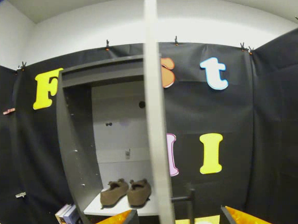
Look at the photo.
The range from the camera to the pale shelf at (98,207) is 56.7 centimeters.
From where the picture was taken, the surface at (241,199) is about 104.1 centimeters away.
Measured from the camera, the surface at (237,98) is 116.5 centimeters away.
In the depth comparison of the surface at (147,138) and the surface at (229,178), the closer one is the surface at (147,138).
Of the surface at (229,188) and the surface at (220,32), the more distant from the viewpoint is the surface at (220,32).
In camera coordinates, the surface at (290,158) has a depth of 71.4 centimeters.
